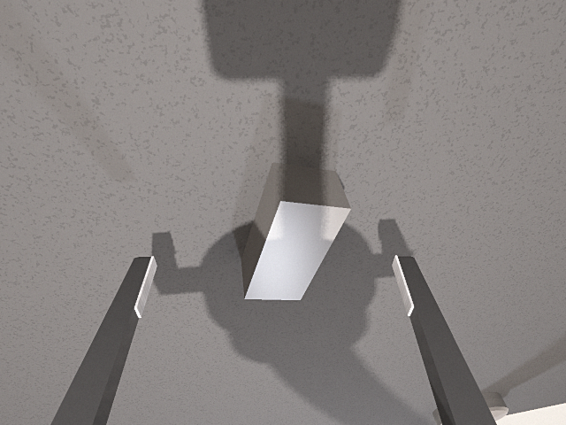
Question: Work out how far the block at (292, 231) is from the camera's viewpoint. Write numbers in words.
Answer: Fourteen centimetres.

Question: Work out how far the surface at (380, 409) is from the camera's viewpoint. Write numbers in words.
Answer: Forty-three centimetres.

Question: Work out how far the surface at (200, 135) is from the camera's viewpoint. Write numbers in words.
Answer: Thirteen centimetres.

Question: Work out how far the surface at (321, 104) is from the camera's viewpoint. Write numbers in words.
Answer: Thirteen centimetres.

